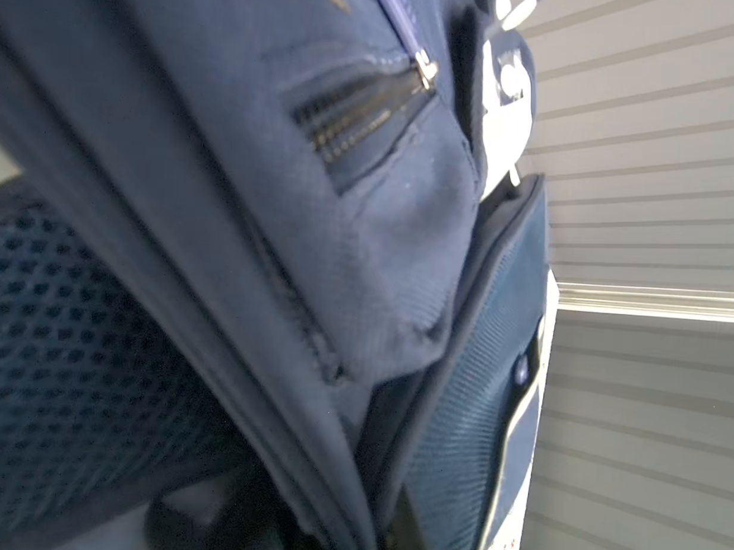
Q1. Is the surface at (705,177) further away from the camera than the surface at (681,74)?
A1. yes

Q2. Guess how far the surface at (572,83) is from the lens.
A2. 48.6 cm

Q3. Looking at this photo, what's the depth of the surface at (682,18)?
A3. 39.7 cm

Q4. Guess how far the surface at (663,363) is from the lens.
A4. 70.6 cm

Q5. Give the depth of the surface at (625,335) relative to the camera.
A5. 75.9 cm

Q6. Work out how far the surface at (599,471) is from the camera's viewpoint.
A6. 67.3 cm

